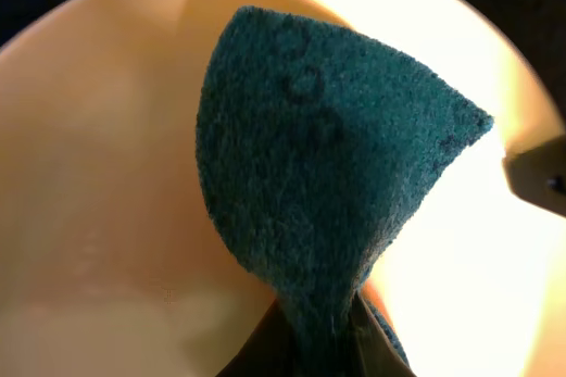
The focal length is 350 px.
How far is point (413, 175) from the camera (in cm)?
8.3
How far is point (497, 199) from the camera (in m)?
0.130
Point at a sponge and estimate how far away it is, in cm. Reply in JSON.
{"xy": [335, 127], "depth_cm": 8.1}
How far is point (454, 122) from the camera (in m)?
0.084
